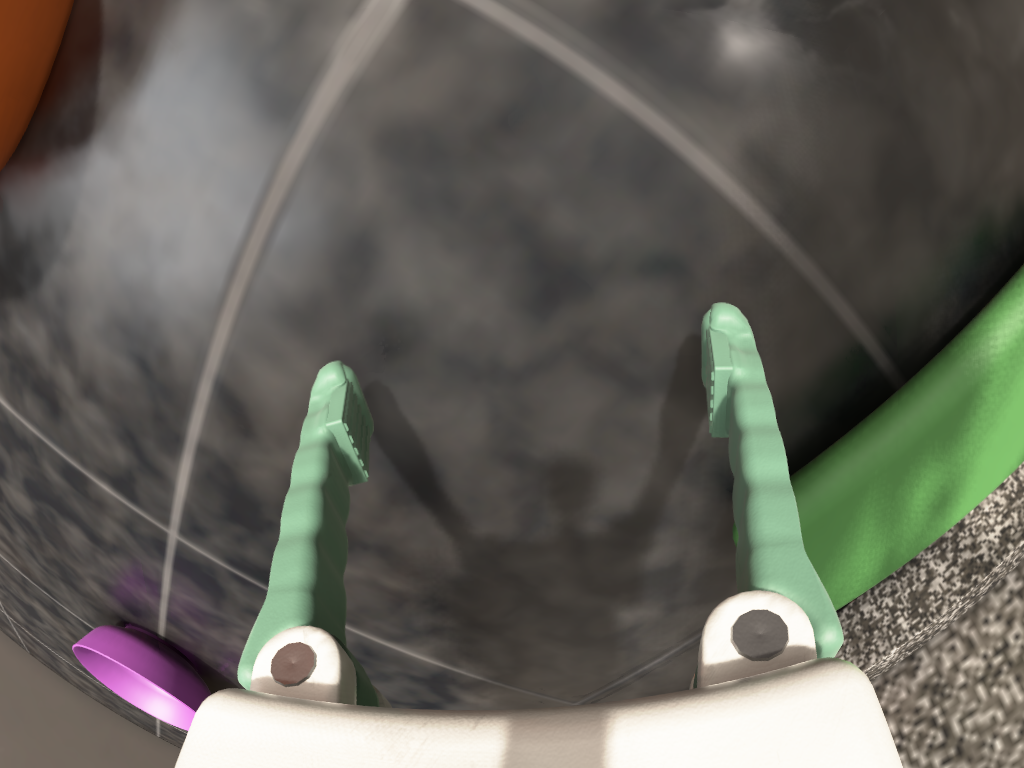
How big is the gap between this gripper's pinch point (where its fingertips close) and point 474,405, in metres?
0.047

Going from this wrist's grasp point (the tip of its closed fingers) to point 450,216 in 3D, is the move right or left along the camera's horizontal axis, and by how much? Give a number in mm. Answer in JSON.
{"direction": "left", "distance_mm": 29}

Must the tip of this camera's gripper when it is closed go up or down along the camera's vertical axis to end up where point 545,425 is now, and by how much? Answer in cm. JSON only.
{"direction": "down", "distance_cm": 2.4}

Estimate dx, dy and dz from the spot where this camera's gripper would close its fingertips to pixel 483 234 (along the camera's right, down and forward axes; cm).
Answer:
(-1.7, -5.1, 0.1)

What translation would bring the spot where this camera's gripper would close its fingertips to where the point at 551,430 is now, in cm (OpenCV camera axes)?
(1.2, 2.6, 4.4)

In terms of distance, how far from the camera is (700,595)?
285mm

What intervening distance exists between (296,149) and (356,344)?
0.085m

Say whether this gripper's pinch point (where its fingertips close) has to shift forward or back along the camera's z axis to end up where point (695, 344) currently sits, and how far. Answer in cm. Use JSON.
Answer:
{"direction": "forward", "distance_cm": 2.1}

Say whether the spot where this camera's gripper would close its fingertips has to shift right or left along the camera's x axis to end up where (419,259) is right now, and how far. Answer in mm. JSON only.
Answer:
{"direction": "left", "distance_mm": 42}

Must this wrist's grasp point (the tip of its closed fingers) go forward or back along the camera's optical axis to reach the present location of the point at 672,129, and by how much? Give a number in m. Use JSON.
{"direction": "back", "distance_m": 0.022}

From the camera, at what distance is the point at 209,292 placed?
0.190 meters

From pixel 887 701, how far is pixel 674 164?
41.1cm

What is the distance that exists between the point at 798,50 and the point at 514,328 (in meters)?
0.162

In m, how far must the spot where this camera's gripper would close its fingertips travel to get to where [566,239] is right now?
0.051

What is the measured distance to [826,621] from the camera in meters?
0.061

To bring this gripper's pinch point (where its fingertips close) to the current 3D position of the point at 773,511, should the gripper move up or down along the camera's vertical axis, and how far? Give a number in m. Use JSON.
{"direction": "down", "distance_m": 0.030}

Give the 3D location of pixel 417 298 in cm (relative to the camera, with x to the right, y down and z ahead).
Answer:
(-3.8, -3.4, 19.1)

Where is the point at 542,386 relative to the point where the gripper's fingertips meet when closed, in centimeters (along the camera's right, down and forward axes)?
(0.7, 0.6, 3.3)

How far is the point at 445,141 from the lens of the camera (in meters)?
0.160

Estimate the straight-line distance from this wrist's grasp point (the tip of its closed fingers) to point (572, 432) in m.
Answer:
0.057
